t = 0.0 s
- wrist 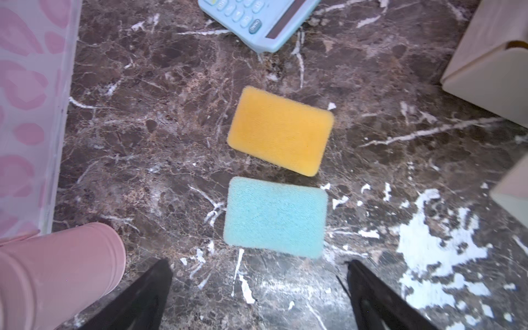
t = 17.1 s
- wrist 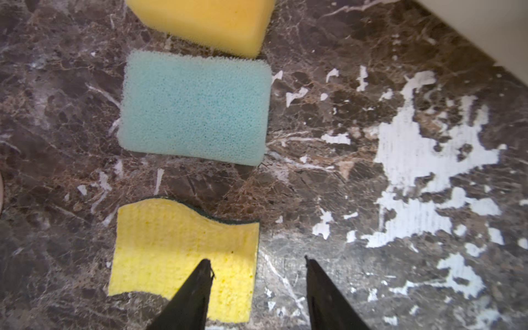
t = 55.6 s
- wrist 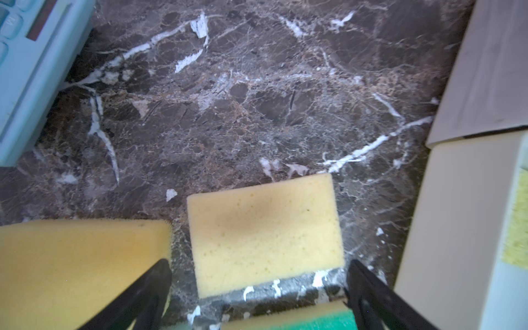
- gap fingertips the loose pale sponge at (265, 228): 5 centimeters
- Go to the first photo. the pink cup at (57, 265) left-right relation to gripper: left
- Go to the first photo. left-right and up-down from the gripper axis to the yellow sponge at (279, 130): right 2 centimeters; up 3 centimeters
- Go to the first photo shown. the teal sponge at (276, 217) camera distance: 20 centimeters
